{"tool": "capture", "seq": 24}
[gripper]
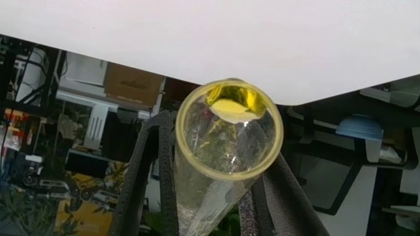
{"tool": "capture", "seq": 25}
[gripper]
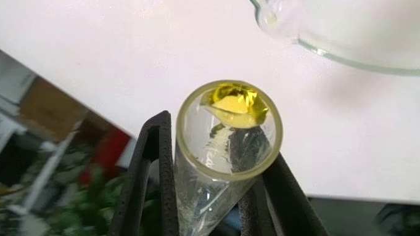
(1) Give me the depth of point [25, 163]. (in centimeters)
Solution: ~264 cm
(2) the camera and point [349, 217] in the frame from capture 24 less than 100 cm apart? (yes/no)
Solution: no
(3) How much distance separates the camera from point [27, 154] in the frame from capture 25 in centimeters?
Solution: ~264 cm
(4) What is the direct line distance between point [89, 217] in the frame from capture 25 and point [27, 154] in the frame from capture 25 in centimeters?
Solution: ~82 cm
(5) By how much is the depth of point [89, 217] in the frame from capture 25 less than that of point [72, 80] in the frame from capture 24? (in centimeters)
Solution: 39 cm
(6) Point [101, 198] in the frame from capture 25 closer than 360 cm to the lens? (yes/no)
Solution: yes
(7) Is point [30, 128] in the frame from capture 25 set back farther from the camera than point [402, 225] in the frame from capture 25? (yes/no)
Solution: yes
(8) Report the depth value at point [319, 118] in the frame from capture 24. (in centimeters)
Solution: ~197 cm
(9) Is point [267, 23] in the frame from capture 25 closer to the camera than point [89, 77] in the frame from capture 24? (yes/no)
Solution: yes
